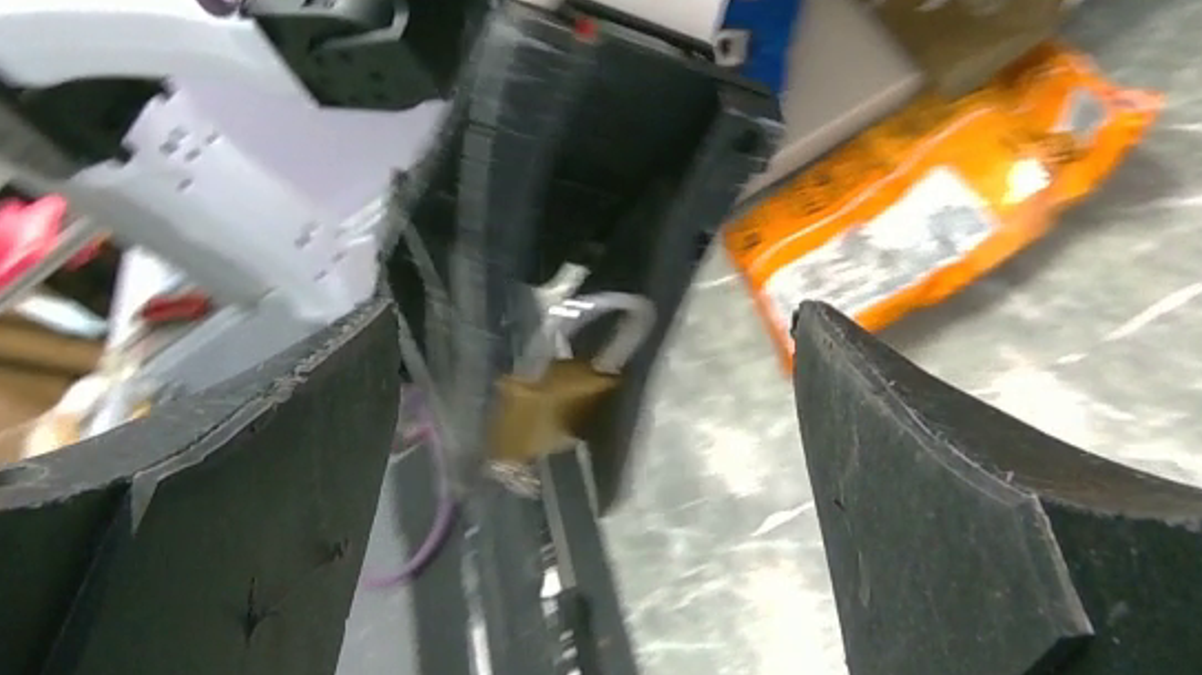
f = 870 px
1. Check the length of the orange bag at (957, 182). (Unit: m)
Roughly 0.252 m.
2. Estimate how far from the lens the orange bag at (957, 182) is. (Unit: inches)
Roughly 21.5 in.
